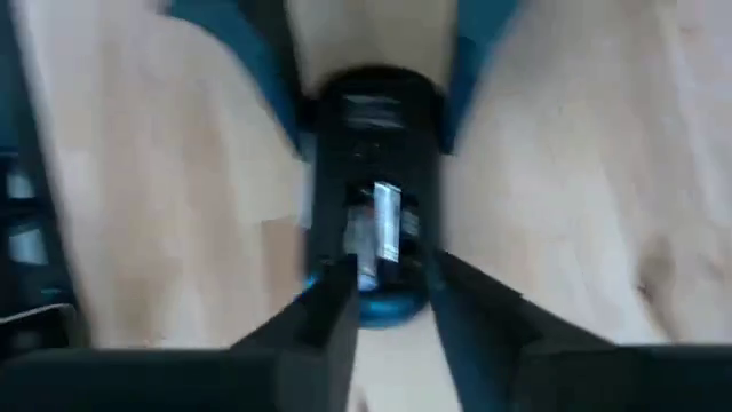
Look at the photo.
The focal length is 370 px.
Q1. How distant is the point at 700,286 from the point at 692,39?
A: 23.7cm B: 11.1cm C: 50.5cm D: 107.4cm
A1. B: 11.1cm

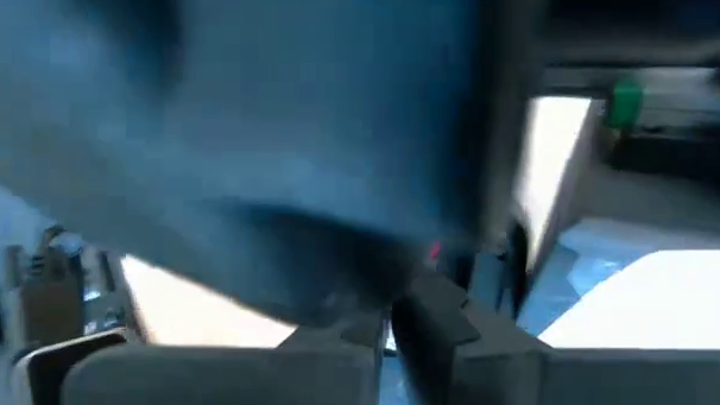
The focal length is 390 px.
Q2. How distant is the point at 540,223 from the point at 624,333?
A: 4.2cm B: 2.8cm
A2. A: 4.2cm

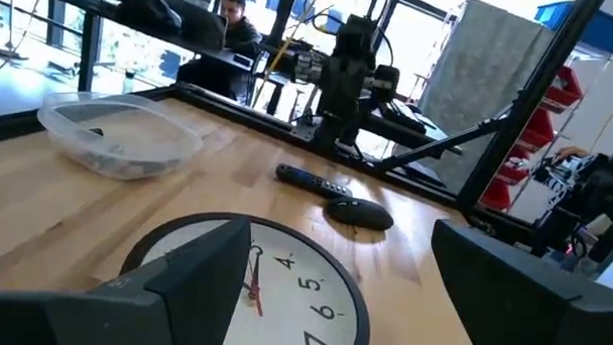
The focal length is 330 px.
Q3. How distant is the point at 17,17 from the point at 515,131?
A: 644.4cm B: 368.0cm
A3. B: 368.0cm

